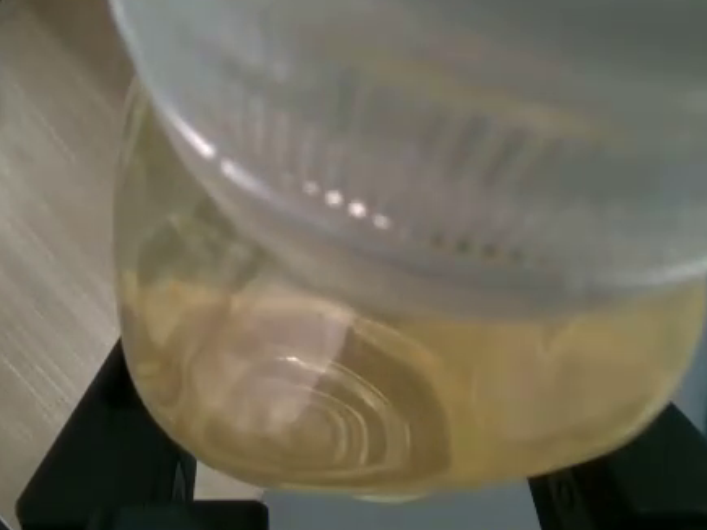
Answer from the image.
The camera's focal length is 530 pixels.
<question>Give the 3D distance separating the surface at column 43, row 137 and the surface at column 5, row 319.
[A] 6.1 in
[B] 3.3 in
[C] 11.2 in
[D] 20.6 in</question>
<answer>[A]</answer>
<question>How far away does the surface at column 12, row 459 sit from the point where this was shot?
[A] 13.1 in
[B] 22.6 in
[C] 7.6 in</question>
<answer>[A]</answer>
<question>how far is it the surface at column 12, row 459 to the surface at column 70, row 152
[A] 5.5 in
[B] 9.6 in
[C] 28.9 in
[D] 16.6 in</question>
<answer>[B]</answer>
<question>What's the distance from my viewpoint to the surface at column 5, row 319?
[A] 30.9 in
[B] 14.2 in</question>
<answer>[B]</answer>
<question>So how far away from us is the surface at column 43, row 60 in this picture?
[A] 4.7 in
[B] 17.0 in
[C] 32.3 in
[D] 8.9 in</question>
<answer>[B]</answer>
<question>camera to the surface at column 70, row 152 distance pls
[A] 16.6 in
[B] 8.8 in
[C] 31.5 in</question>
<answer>[A]</answer>
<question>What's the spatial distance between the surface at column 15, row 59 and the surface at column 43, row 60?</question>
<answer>0.8 in</answer>
